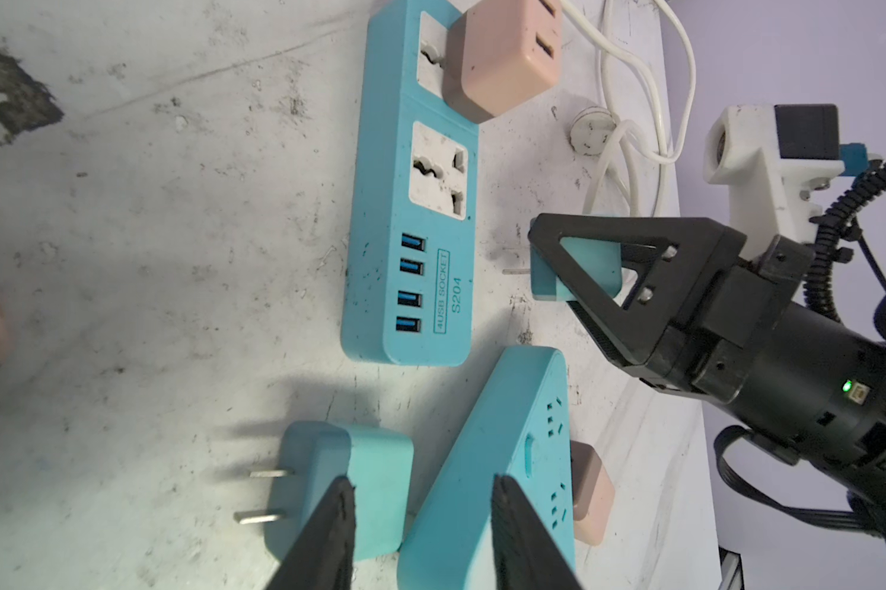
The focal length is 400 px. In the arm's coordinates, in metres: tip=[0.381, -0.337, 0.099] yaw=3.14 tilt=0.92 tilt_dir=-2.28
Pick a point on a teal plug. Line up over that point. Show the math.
Teal plug: pixel (366, 454)
Spot straight below the gripper: (319, 459)
Offset right in the image ≈ 0.018 m
Offset up in the image ≈ -0.001 m
Image right, in the arm's axes = (cos(yaw), sin(yaw)) = (cos(3.14), sin(3.14)) = (-1.000, 0.002)
Image up, in the arm's axes = (-sin(yaw), cos(yaw)) = (-0.002, -1.000)
Move = offset right · image right + offset up · image up = 0.018 · (-1.000, 0.002) + (-0.001) · (-0.002, -1.000) = (-0.018, 0.001) m
Goal = tip + move = (0.381, -0.337) + (-0.018, 0.001) = (0.363, -0.336) m
Distance to move = √((-0.018)² + 0.001²) = 0.018 m
Lined up already (within 0.02 m)? 0.018 < 0.02, so yes
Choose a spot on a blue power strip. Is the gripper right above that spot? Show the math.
Blue power strip: pixel (405, 323)
Spot straight below the gripper: (319, 459)
Offset right in the image ≈ 0.034 m
Offset up in the image ≈ 0.043 m
Image right, in the arm's axes = (cos(yaw), sin(yaw)) = (cos(3.14), sin(3.14)) = (-1.000, 0.002)
Image up, in the arm's axes = (-sin(yaw), cos(yaw)) = (-0.002, -1.000)
Move = offset right · image right + offset up · image up = 0.034 · (-1.000, 0.002) + 0.043 · (-0.002, -1.000) = (-0.034, -0.043) m
Goal = tip + move = (0.381, -0.337) + (-0.034, -0.043) = (0.347, -0.380) m
Distance to move = √((-0.034)² + (-0.043)²) = 0.055 m
Lined up (within 0.02 m)? 0.055 ≥ 0.02, so no
